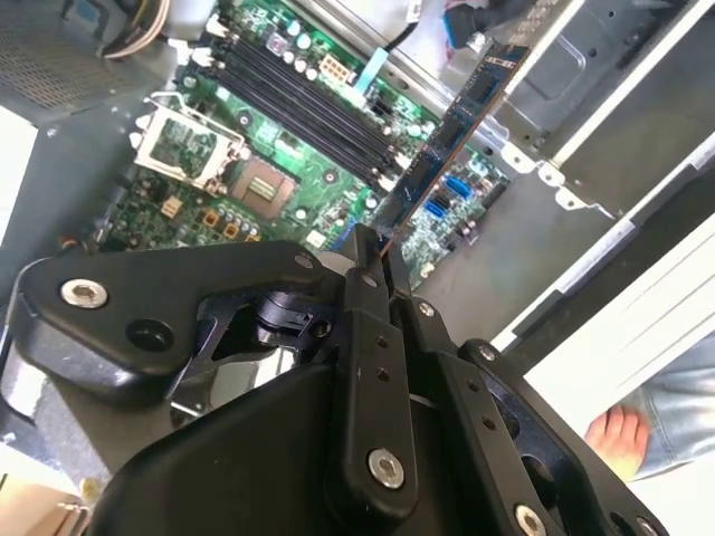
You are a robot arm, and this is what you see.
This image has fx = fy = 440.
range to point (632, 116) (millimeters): 268
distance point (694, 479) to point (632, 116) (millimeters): 775
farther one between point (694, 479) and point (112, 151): point (694, 479)
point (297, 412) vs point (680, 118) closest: point (297, 412)
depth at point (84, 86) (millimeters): 239
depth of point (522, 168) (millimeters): 196
